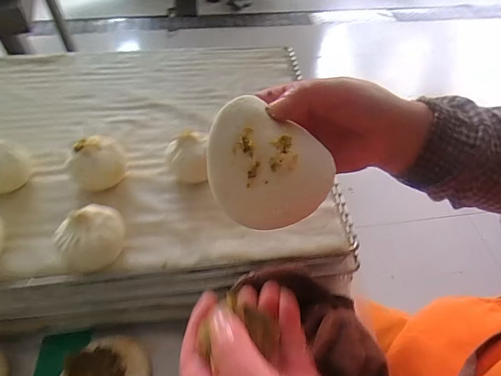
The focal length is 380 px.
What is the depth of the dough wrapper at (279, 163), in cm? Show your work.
Endpoints: (257, 96), (257, 230)
True size ≈ 8.6 cm
Size in the image = 230 - 96 = 134 px
Distance from the camera = focal length × true size / size in the image = 380 × 8.6 / 134 = 24.4 cm
